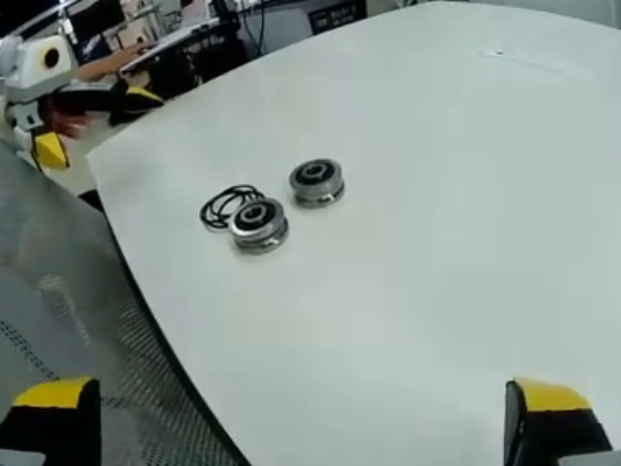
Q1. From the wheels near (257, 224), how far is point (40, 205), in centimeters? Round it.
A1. 22cm

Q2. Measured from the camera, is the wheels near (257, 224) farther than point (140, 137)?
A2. no

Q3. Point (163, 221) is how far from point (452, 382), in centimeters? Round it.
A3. 27cm

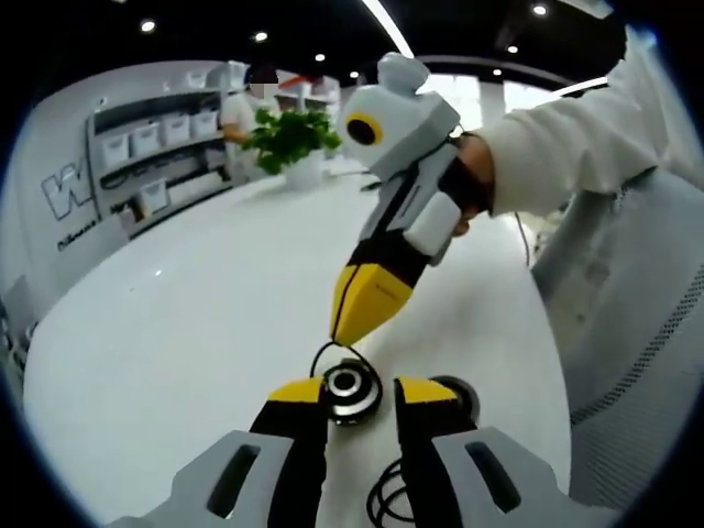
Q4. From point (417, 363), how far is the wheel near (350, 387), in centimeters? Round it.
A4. 6cm

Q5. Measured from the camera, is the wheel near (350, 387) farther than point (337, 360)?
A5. no

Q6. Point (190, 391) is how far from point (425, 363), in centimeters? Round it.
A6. 18cm

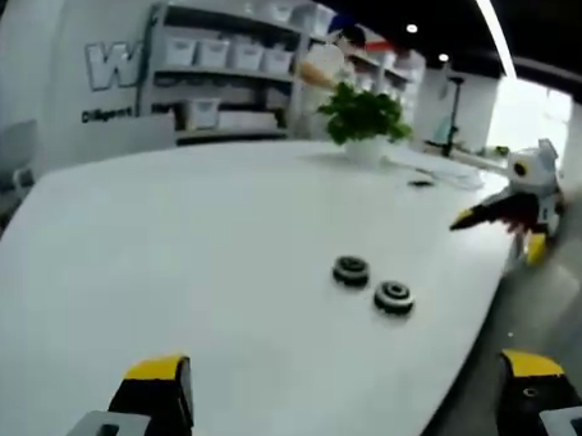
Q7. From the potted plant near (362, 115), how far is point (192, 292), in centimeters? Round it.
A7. 84cm

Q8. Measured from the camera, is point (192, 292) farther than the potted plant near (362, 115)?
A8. no

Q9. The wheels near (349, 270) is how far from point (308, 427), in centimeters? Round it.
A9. 18cm

